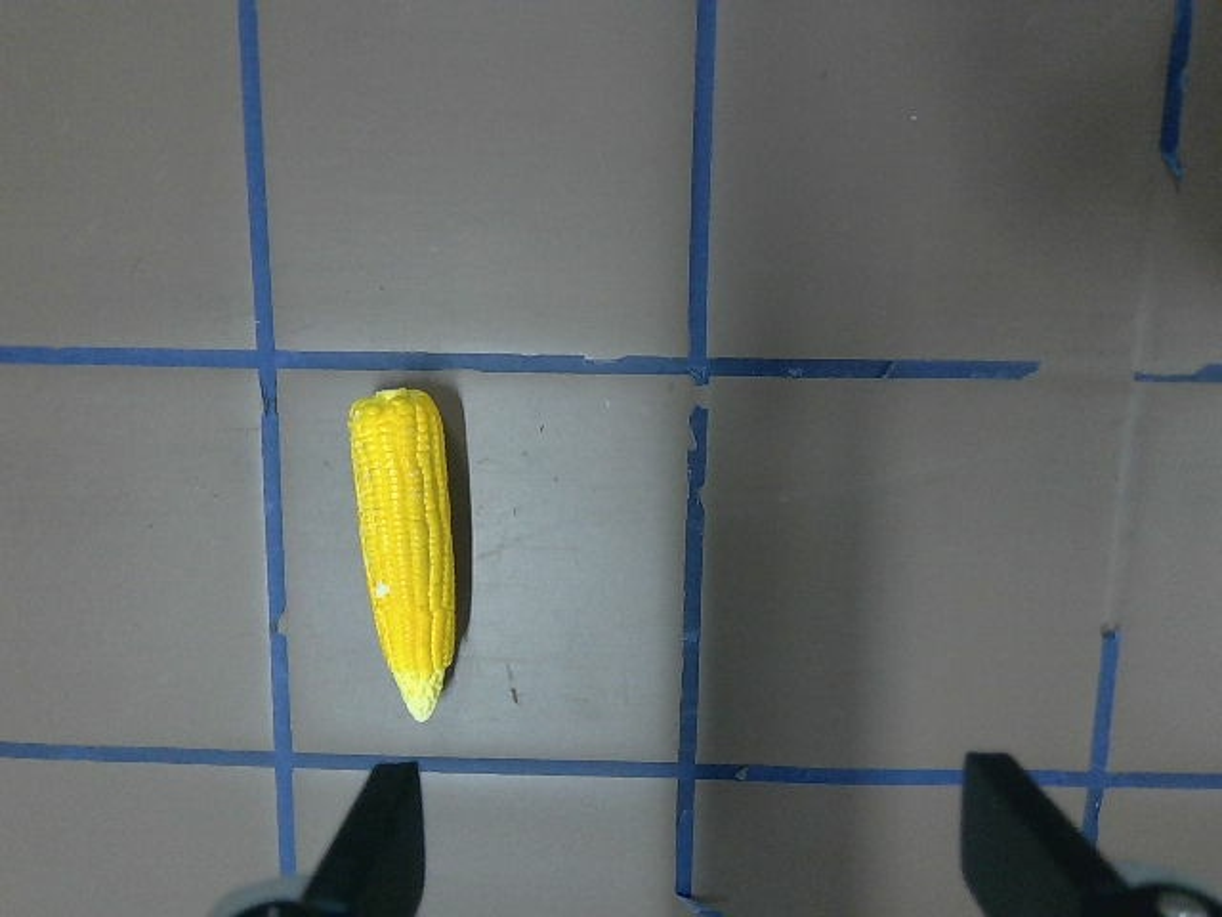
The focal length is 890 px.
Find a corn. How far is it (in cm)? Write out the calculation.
Position in the image: (396, 434)
Endpoints: (392, 389), (422, 721)
Size in the image = sqrt((422 - 392)**2 + (721 - 389)**2) = 333 px
Actual size ~ 18.5 cm
Depth = focal length * actual size / size in the image = 890 * 18.5 / 333 = 49.4 cm
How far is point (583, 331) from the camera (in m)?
0.485
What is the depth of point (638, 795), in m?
0.529
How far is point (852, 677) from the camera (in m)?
0.514
